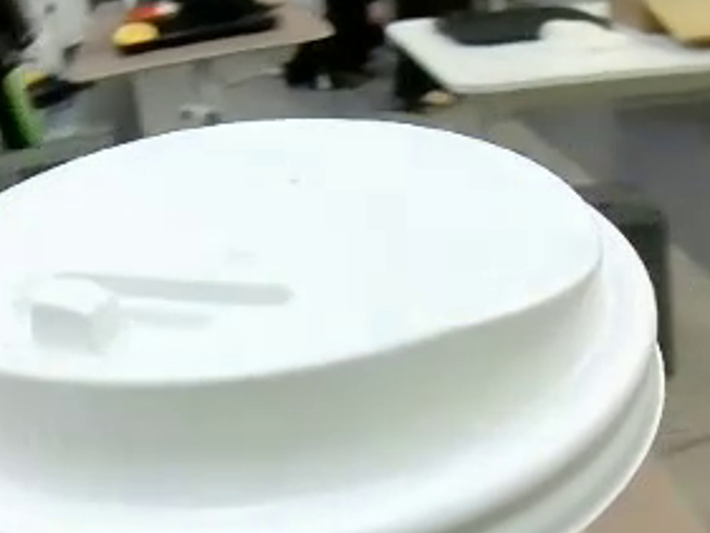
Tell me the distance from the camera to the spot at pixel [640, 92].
approx. 1.56 metres
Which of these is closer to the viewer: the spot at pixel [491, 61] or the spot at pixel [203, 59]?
the spot at pixel [491, 61]
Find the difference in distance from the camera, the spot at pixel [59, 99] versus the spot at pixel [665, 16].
approx. 0.66 metres
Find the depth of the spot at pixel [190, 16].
approx. 2.02 metres
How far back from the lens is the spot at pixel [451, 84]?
approx. 1.56 metres
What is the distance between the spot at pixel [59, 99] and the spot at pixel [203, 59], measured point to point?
approx. 0.58 metres
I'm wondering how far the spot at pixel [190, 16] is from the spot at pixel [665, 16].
approx. 1.04 metres
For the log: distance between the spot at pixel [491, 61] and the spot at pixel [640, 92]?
approx. 0.27 metres
